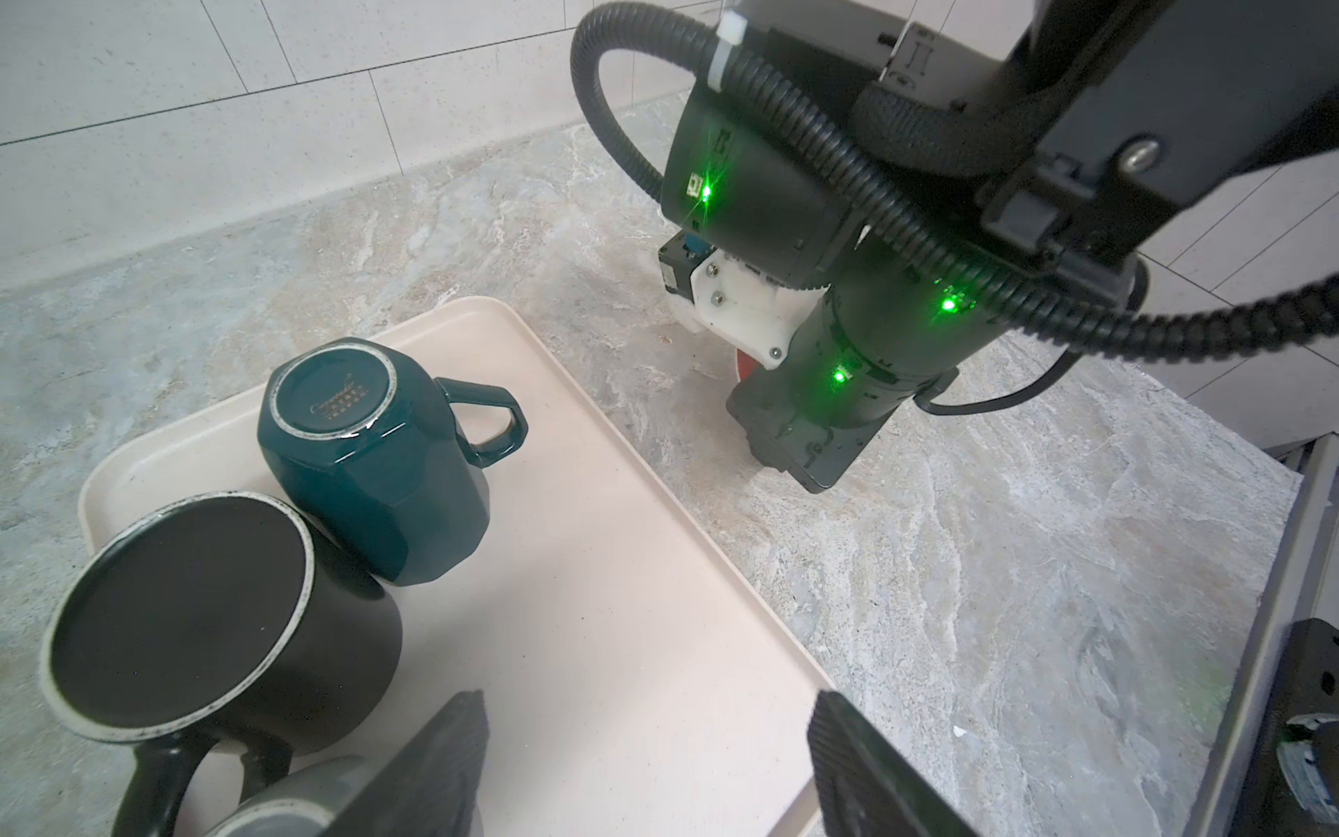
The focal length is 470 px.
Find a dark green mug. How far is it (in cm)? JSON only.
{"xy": [374, 460], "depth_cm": 18.2}
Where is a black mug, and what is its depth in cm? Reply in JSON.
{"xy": [225, 629], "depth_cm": 15.6}
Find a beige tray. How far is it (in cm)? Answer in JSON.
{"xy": [648, 684], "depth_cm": 24.5}
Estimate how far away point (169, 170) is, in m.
0.377
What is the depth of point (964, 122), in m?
0.123
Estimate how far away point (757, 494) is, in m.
0.312
